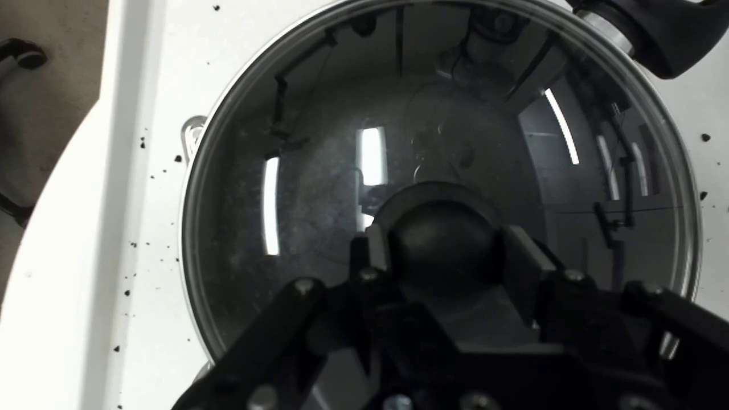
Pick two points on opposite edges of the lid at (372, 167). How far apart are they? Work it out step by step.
Actual size ≈ 23.4 cm
Opposite edges: (186, 192), (674, 127)
Size in pixels = √((674 - 186)² + (192 - 127)²) = 492 px
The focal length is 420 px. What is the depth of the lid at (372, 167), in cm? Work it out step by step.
Depth = focal length · actual size / size in pixels = 420 · 23.4 / 492 = 20.0 cm
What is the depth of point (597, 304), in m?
0.109
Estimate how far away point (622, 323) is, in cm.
9.9
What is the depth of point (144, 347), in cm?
34.7
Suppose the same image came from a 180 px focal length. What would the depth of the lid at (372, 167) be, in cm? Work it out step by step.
Depth = focal length · actual size / size in pixels = 180 · 23.4 / 492 = 8.6 cm
